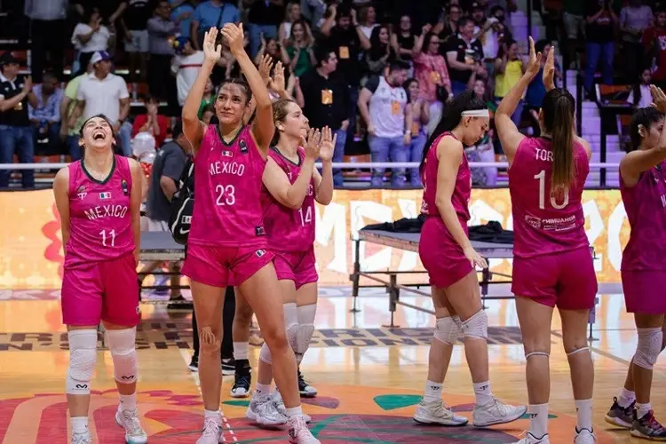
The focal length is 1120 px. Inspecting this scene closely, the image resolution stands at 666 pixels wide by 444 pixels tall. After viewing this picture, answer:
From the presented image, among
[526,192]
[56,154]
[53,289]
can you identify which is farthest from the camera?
[56,154]

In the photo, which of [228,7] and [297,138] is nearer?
[297,138]

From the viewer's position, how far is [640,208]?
655cm

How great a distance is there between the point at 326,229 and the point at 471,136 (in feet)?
23.0

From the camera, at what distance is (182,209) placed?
7.95m

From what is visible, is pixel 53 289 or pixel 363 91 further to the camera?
pixel 363 91

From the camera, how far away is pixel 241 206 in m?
5.96

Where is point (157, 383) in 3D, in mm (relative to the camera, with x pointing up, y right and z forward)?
(-1170, -1273, 8125)

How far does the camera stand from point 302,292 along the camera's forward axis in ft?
22.7

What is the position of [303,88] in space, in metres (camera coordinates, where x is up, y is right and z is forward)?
(1.77, -0.40, 14.87)

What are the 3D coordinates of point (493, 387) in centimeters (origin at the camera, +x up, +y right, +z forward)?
(-119, 115, 805)

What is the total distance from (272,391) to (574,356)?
2383 millimetres

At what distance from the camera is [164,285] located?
1152 centimetres

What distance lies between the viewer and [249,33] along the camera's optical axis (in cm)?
1653

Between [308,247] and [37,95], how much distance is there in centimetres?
950

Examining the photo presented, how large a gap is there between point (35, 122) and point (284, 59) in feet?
11.5

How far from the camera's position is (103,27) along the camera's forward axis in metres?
16.0

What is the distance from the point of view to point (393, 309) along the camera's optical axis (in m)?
10.8

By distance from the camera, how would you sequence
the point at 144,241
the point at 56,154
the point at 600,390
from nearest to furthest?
the point at 600,390
the point at 144,241
the point at 56,154

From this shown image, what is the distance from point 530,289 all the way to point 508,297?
143 inches

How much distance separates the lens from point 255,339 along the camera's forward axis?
9.88 metres

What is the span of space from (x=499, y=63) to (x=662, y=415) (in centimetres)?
1029

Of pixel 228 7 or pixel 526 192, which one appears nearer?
pixel 526 192
